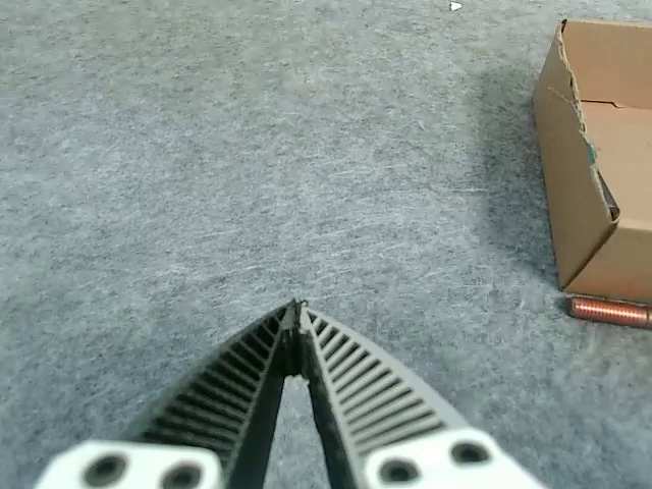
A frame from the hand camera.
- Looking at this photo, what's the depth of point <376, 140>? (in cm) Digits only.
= 28
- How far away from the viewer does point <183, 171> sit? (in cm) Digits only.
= 27
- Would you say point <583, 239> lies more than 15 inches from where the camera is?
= Nope.
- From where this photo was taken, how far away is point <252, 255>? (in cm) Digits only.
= 23
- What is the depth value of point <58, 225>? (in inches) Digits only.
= 10
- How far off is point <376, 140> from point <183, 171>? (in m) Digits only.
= 0.12
